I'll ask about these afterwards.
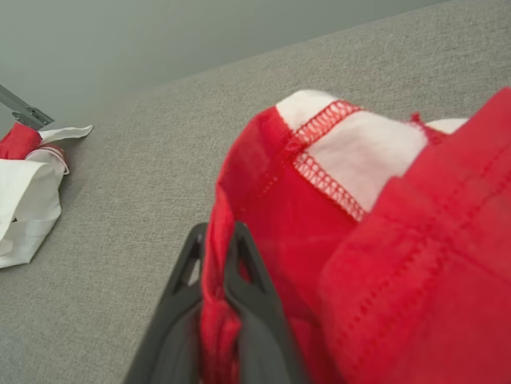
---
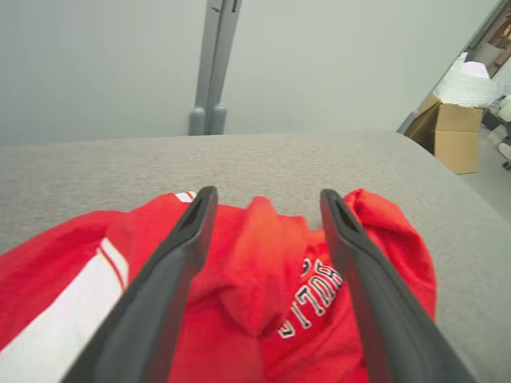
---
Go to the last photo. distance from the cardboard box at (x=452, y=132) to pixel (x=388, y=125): 385 mm.
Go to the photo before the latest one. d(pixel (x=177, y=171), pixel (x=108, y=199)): 69 mm.
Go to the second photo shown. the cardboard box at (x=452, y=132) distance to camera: 1086 mm.
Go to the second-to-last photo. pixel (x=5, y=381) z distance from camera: 261 mm.
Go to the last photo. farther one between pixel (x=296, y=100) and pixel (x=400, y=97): Pixel (x=400, y=97).
